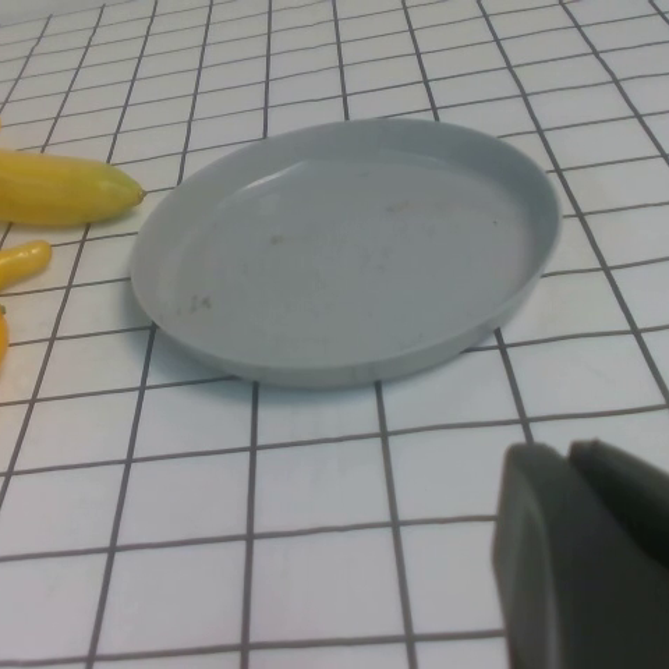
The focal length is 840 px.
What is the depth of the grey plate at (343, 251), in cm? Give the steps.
Physical size ~ 18.3 cm
Edges: (134, 291), (558, 216)
Size in the image = sqrt((558 - 134)**2 + (291 - 216)**2) = 431 px
Depth = focal length * physical size / size in the image = 840 * 18.3 / 431 = 35.7 cm
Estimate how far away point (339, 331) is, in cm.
35.0
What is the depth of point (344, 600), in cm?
26.1
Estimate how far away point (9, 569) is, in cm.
29.6
